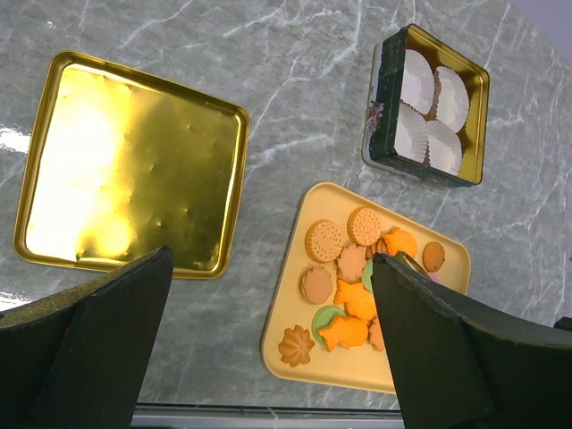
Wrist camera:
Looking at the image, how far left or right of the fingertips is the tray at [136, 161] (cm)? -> From here, 13.0 cm left.
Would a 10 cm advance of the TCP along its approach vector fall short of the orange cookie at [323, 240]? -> yep
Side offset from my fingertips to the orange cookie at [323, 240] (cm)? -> About 4.7 cm right, I think.
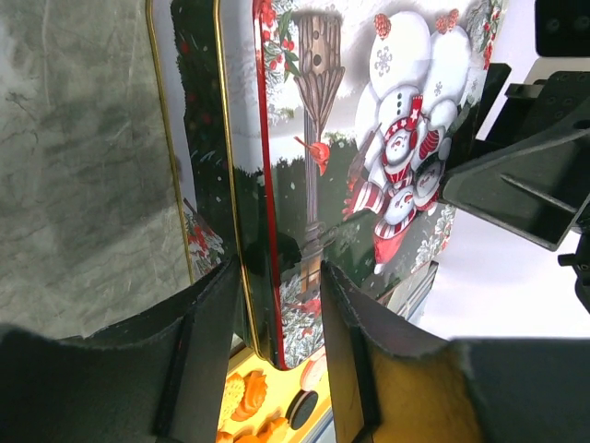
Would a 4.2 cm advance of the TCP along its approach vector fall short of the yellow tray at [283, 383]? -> nope
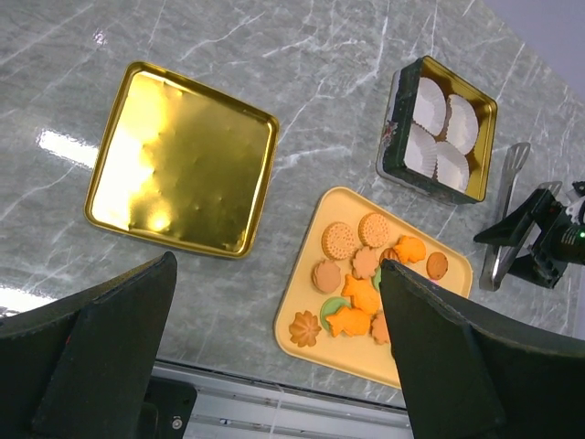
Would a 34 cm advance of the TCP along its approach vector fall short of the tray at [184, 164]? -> nope
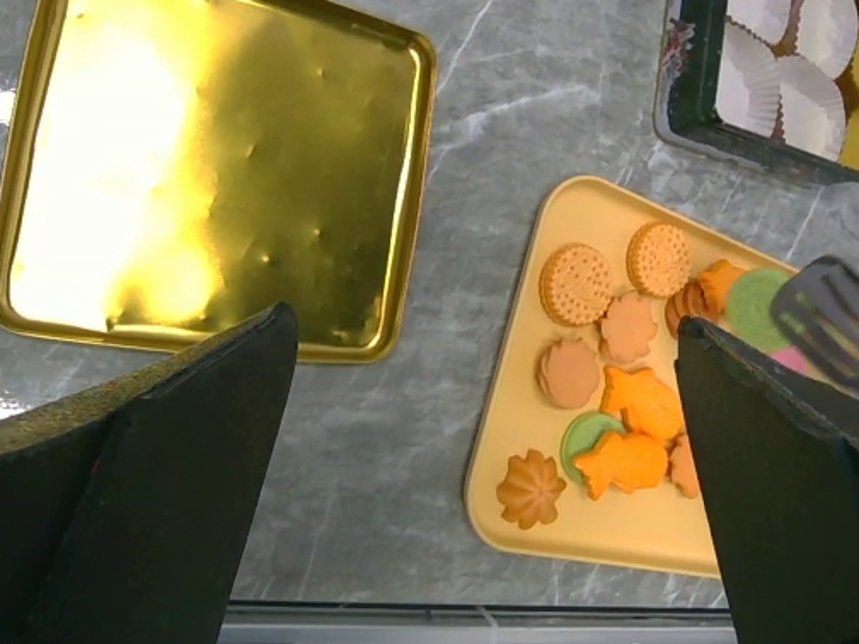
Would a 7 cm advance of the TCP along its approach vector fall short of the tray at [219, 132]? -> yep
